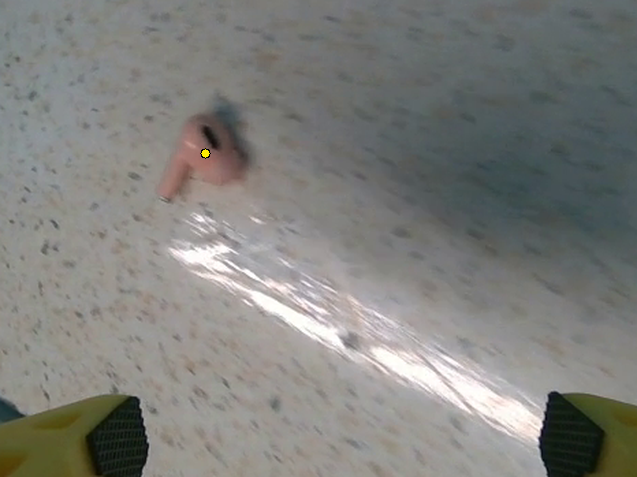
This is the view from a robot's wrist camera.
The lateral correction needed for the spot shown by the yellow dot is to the left.
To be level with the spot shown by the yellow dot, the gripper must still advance 81 millimeters.
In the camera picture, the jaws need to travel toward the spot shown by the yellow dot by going up.
